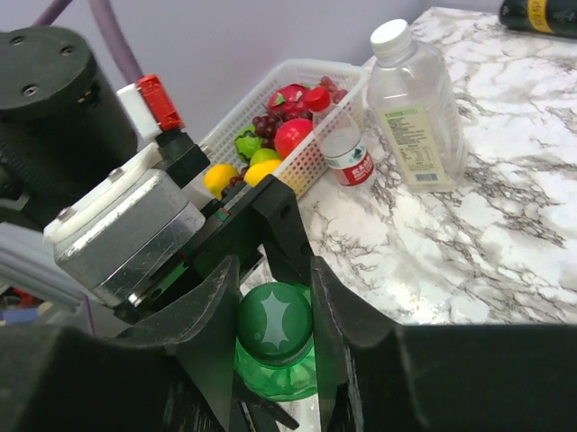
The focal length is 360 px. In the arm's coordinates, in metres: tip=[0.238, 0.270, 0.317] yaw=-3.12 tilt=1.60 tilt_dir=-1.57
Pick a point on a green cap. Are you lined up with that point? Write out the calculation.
Green cap: at (274, 320)
Going straight down, the gripper lands at: (431, 417)
Error right in the picture ~ 0.004 m
Error up in the picture ~ -0.029 m, ignoring height (the point only appears above the landing spot because of the viewpoint)
Picture right, in the arm's axes = (cos(yaw), sin(yaw)) = (cos(-3.12), sin(-3.12)) = (-1.000, -0.022)
Picture up, in the arm's axes = (-sin(yaw), cos(yaw)) = (0.022, -1.000)
Move = error right * picture right + error up * picture up = 0.004 * (-1.000, -0.022) + (-0.029) * (0.022, -1.000) = (-0.005, 0.029) m
Goal = tip + move = (0.238, 0.270) + (-0.005, 0.029) = (0.233, 0.299) m
Length of the move = sqrt((-0.005)**2 + 0.029**2) = 0.029 m
Lined up (within 0.02 m)? 0.029 >= 0.02, so no
